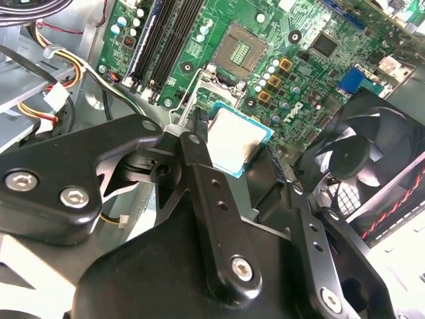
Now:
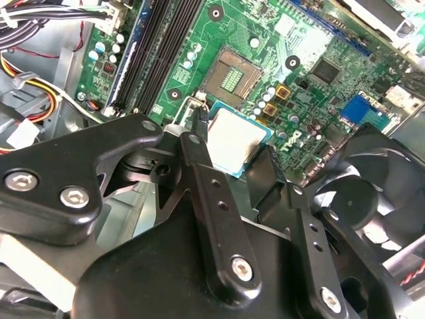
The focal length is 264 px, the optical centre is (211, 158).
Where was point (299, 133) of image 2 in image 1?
[301, 105]
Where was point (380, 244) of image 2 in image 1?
[372, 185]
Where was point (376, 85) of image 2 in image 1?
[370, 58]
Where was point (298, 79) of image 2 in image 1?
[300, 52]
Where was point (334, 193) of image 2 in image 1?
[332, 152]
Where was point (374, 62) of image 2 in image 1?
[369, 36]
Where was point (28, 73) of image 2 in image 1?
[57, 45]
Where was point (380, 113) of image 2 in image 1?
[374, 83]
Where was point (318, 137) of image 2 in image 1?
[318, 107]
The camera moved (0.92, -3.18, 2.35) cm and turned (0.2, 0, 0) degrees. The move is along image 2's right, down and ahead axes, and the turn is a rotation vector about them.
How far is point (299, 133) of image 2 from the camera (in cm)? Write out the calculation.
Match in image 1: (301, 105)
Lens distortion: small
With the camera's turn undone = (301, 105) rotated by (-0.2, 0, 0) degrees = (301, 106)
Disparity in y = 106 - 133 = -27 px
Pixels from centre = 106 - 158 = -52 px
Depth = (focal length × move down - pixels from centre × move ahead) / disparity = (264 × (-3.18) - (-52) × 2.35) / (-27) = (-839.52 - (-122.2)) / (-27) = -717.32 / (-27) = 26.6 cm
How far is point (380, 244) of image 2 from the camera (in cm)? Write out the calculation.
Match in image 1: (372, 185)
Lens distortion: small
With the camera's turn undone = (372, 185) rotated by (-0.2, 0, 0) degrees = (372, 186)
Disparity in y = 186 - 244 = -58 px
Pixels from centre = 186 - 158 = 28 px
Depth = (focal length × move down - pixels from centre × move ahead) / disparity = (264 × (-3.18) - 28 × 2.35) / (-58) = (-839.52 - 65.8) / (-58) = -905.32 / (-58) = 15.6 cm
